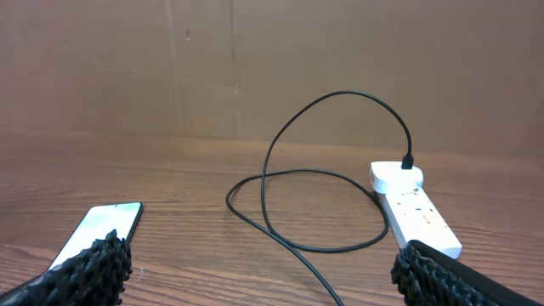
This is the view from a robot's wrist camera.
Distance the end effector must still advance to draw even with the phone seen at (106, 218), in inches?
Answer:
About 9.2 in, forward only.
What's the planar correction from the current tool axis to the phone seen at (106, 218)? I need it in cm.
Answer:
The gripper should go 22.8 cm to the left and 17.1 cm down.
